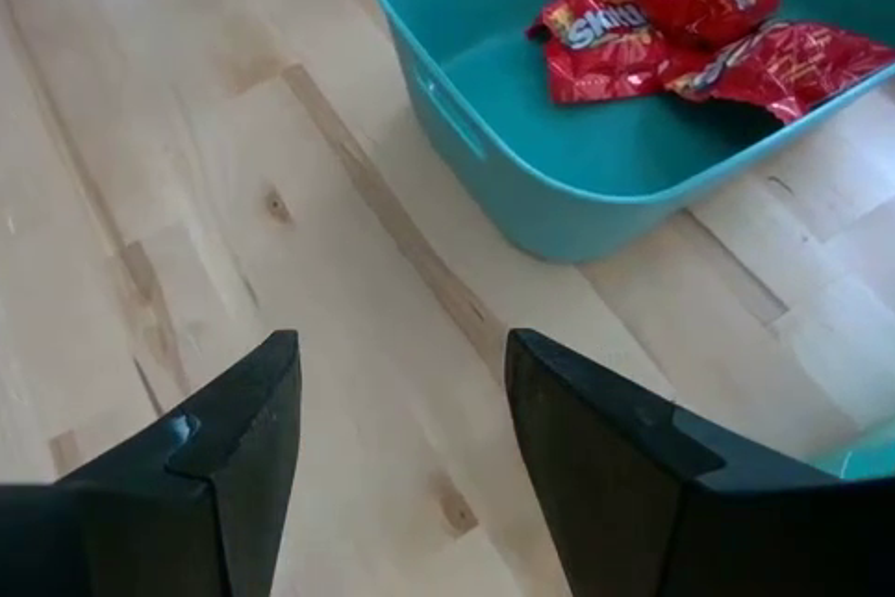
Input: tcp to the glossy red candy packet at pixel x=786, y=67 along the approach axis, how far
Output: Approximately 15.1 centimetres
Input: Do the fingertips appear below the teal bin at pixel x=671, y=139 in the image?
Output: Yes
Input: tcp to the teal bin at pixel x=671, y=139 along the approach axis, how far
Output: Approximately 16.6 centimetres
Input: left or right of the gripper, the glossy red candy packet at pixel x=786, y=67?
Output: Right
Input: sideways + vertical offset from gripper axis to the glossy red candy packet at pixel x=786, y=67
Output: Right 15.6 centimetres, up 4.4 centimetres
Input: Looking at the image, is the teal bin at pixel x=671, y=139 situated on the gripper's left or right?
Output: Right
